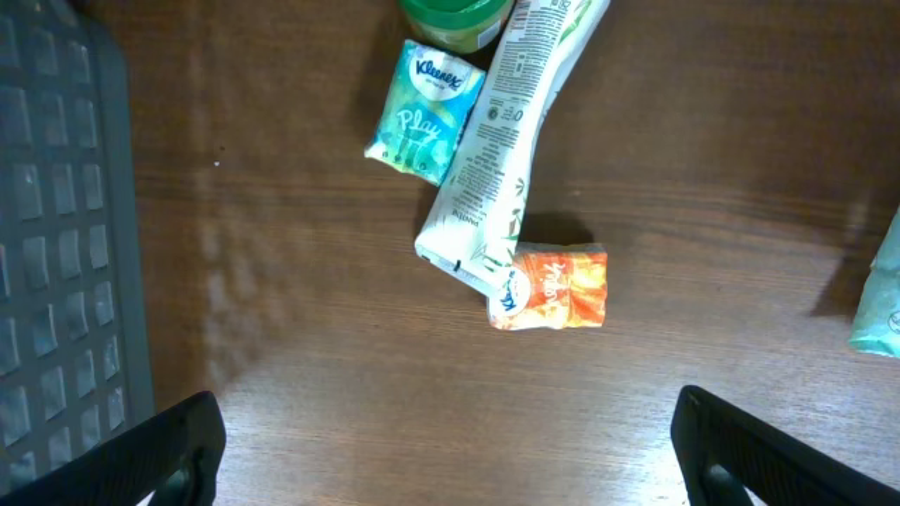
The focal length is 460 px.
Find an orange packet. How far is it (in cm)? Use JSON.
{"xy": [551, 297], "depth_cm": 29.3}
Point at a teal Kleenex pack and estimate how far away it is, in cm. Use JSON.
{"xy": [436, 85], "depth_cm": 26.8}
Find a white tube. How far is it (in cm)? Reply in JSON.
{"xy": [467, 239], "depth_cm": 28.1}
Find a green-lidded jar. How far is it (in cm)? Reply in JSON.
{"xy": [460, 23], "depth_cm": 22.4}
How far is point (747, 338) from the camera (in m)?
0.313
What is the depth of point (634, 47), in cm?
28.4
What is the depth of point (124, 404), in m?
0.308
